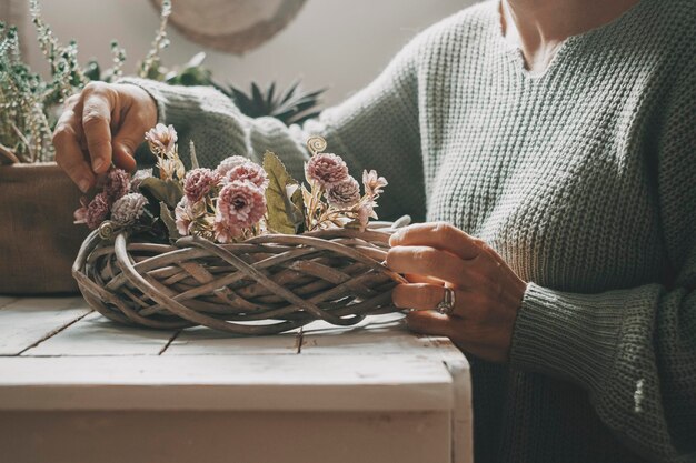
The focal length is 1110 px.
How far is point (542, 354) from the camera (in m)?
1.06
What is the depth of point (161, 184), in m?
1.04
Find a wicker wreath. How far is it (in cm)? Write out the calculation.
Location: (239, 280)
Opposite edges: (79, 282), (401, 278)
Span in pixels = √((401 − 79)² + (282 − 278)²) = 322 px
Physical span ≈ 28.0 cm
Depth = focal length × physical span ÷ span in pixels = 1110 × 28.0 ÷ 322 = 96.5 cm
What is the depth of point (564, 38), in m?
1.25
